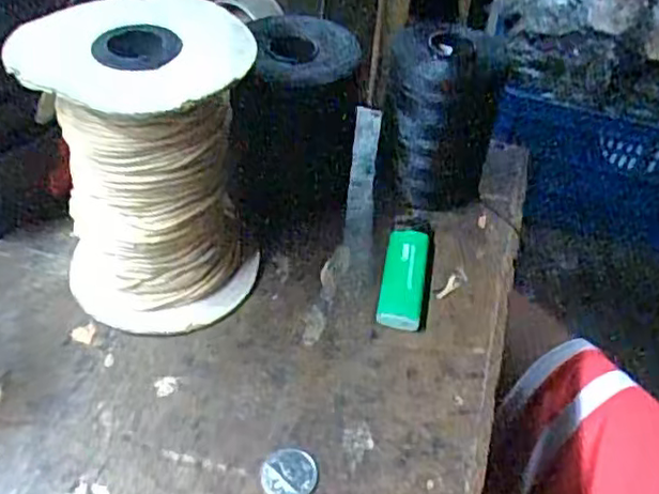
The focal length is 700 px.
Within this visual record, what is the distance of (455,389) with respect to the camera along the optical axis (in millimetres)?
353

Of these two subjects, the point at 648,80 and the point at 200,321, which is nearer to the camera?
the point at 200,321

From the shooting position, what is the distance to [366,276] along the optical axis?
406mm

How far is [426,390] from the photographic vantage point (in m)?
0.352

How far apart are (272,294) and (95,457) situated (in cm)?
12.3

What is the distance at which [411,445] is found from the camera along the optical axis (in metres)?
0.331

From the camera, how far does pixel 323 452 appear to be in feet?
1.067

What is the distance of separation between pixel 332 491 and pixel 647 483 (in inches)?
10.95

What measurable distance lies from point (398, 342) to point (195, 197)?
0.131 metres

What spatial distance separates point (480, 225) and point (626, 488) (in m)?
0.212

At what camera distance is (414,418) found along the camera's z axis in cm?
34.1

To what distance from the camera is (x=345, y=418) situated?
0.338 meters

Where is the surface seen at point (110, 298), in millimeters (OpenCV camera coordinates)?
(-114, 27, 363)

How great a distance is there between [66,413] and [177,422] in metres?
0.052

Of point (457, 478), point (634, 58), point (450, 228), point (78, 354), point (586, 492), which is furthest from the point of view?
point (634, 58)

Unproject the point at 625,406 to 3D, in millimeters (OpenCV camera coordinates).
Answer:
(209, 113, 498)

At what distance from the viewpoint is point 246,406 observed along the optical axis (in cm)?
33.9

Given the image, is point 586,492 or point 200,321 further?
point 586,492

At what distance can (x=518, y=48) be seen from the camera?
3.960 feet

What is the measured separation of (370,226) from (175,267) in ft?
0.444

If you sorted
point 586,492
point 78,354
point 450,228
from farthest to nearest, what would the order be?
point 586,492 > point 450,228 > point 78,354

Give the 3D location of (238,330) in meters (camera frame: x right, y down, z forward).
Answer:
(-0.048, 0.044, 0.366)
